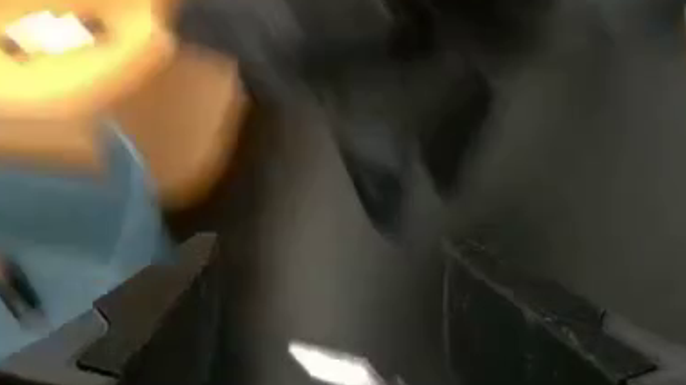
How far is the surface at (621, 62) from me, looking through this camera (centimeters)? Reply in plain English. In this image, the depth of the surface at (621, 62) is roughly 36.2 centimeters.
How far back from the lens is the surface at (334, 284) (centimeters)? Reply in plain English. In camera coordinates, the surface at (334, 284) has a depth of 30.5 centimeters.
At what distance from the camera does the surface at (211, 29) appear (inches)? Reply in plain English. Seen from the camera, the surface at (211, 29) lies at a depth of 5.0 inches.
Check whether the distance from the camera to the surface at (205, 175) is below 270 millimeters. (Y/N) N
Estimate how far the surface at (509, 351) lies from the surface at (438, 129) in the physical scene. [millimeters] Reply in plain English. The straight-line distance between the surface at (438, 129) and the surface at (509, 351) is 142 millimeters.
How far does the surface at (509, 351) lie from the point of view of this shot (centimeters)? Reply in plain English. Along the camera's viewing axis, the surface at (509, 351) is 8.3 centimeters out.
